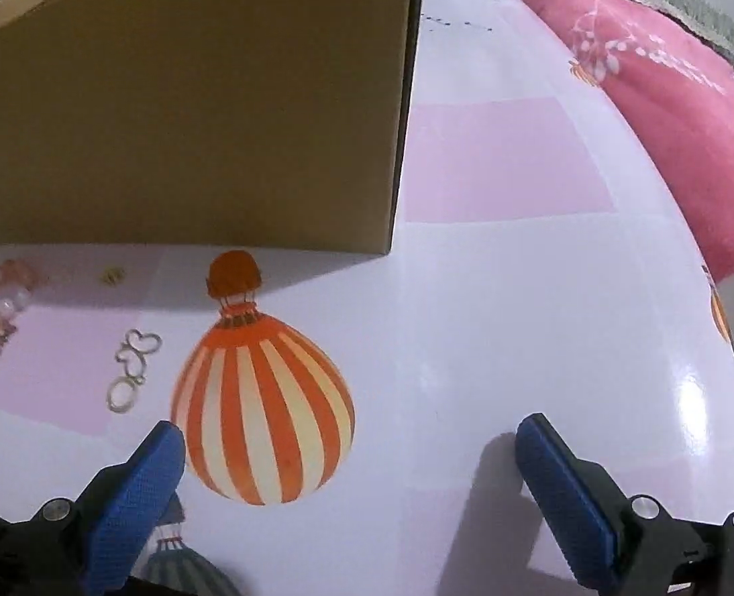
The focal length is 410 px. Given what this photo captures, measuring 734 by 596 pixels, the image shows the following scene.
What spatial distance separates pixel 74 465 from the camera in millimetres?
107

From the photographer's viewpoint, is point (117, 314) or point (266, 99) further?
point (117, 314)

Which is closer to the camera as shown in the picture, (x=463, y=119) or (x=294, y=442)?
(x=294, y=442)

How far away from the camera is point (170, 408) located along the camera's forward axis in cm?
12.0

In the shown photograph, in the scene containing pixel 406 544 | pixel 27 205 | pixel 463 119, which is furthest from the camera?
pixel 463 119

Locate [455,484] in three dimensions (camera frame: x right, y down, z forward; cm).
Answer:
(2.6, 5.4, 11.0)

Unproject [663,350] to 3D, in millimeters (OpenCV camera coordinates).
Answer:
(109, 18, 122)

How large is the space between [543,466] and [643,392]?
2.22 inches

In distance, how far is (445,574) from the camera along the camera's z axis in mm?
96

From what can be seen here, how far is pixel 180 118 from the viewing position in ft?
0.331

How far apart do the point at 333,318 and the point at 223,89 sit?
0.081m

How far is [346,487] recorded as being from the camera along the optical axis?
11.0 cm

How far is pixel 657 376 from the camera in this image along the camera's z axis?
0.117 m

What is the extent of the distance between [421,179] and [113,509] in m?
0.165

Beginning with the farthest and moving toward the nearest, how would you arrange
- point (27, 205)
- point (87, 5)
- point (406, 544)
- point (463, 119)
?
point (463, 119)
point (27, 205)
point (406, 544)
point (87, 5)

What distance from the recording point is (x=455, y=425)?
119mm

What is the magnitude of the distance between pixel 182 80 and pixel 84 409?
114 mm

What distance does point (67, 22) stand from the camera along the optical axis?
0.219 feet

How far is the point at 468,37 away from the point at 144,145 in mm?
266

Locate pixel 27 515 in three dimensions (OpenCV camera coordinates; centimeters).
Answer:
(-12.1, 7.8, 9.4)

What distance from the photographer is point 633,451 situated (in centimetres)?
10.6

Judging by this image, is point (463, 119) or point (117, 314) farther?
point (463, 119)

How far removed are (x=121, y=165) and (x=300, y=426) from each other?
10.4 centimetres
